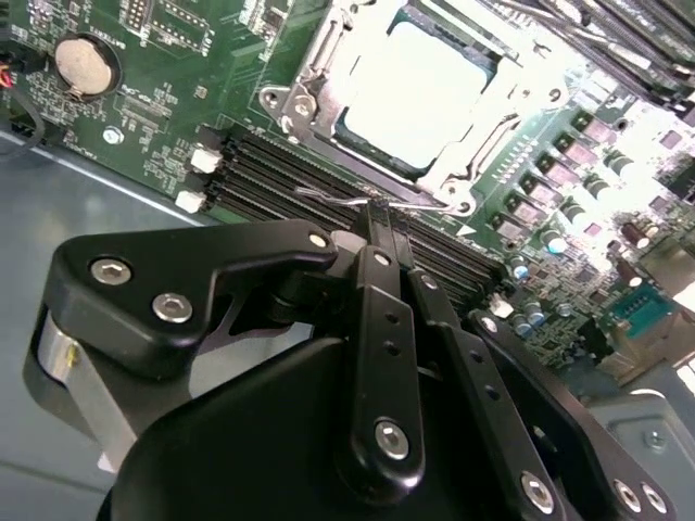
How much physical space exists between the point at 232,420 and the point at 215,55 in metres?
0.144

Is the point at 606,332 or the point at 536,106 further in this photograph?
the point at 606,332

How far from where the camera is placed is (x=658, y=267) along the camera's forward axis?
0.639 feet

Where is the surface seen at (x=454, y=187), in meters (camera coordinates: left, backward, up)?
(-0.045, -0.180, 0.030)

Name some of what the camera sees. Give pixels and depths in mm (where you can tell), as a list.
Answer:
- thin wire lever [354,201]
- cpu [418,81]: 156 mm

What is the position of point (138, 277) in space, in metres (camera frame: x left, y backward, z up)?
(0.036, -0.074, -0.003)

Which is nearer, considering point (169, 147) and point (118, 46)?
point (118, 46)

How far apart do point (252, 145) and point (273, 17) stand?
4.8 centimetres

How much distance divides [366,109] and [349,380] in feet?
0.385

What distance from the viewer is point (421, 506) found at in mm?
63

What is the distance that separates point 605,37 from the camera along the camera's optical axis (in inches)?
5.94

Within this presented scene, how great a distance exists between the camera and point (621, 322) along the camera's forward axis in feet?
0.724

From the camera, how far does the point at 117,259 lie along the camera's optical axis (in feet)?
0.248

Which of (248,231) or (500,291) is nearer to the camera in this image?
(248,231)

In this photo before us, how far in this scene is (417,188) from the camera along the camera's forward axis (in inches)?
7.25

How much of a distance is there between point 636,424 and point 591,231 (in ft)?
0.279

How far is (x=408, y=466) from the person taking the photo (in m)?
0.060

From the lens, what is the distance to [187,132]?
0.178 meters
